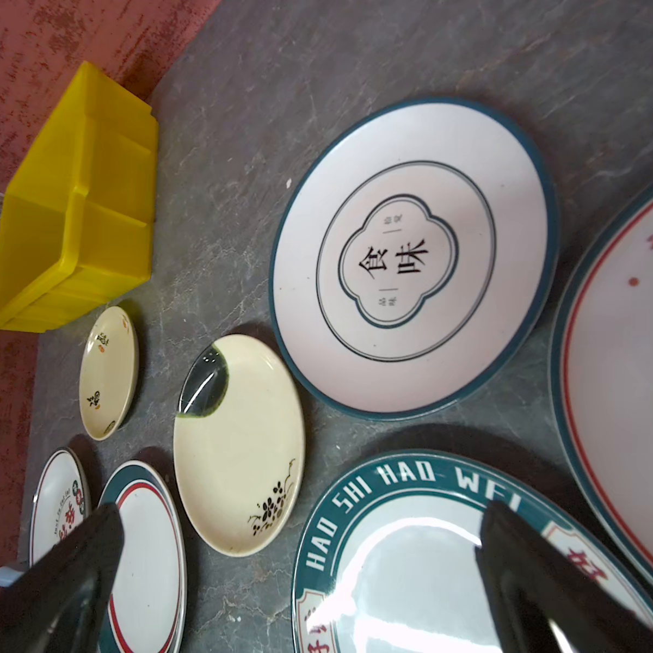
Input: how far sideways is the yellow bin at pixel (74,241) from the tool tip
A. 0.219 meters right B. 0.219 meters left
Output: B
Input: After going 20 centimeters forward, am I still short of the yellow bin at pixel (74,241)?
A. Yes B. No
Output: A
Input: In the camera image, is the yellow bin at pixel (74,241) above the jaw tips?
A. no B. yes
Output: B
